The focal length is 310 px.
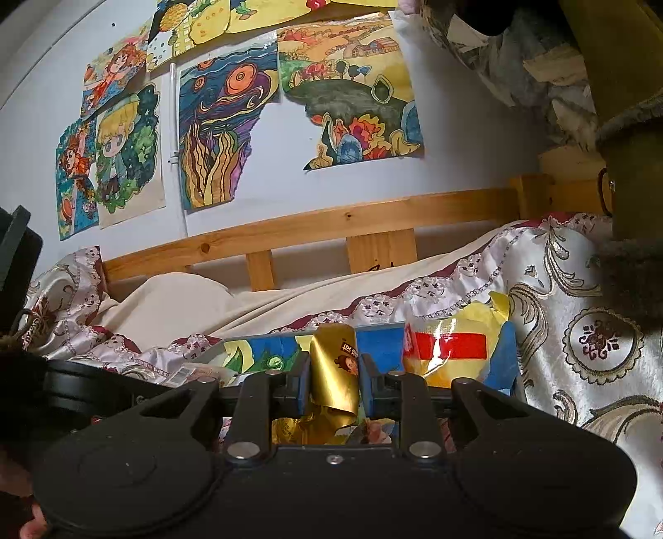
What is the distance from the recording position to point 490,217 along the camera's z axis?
487 millimetres

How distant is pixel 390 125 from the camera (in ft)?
1.759

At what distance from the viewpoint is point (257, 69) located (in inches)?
21.27

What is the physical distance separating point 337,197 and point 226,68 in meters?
0.411

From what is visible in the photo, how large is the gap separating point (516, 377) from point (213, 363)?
0.354 metres

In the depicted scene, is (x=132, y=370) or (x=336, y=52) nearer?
(x=132, y=370)

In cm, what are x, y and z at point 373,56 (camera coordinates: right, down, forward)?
(7.8, -47.1, 50.5)

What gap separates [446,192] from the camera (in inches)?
21.49

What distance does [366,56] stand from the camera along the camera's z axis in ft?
1.663

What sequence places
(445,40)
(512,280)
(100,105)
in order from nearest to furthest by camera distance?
(512,280) → (445,40) → (100,105)

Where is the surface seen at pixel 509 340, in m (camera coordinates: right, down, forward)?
(0.132, 0.041, 0.208)

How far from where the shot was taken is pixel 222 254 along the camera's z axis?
56.0cm

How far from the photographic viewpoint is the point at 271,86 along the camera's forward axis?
54.4 centimetres

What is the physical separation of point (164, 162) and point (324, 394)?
0.710m

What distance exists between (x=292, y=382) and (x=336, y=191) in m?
0.520

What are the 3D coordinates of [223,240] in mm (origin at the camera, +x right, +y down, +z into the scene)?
(-212, -86, 556)

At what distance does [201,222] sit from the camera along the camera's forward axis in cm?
62.1

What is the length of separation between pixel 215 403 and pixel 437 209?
19.41 inches

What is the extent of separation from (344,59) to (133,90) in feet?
1.856

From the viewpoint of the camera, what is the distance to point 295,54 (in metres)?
0.522

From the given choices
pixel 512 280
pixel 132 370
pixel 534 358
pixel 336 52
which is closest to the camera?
pixel 534 358

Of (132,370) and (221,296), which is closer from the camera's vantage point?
(132,370)

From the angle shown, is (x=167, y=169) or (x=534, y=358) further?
(x=167, y=169)
